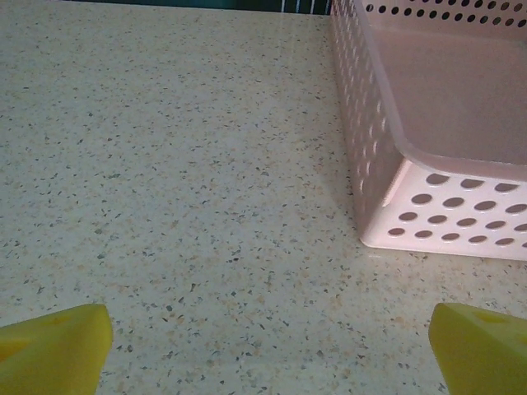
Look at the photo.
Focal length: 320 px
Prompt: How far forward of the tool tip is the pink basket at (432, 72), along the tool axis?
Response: About 27.3 centimeters

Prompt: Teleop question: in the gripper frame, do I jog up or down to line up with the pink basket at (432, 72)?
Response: Up

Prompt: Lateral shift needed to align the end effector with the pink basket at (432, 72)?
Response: Right: 16.4 centimeters

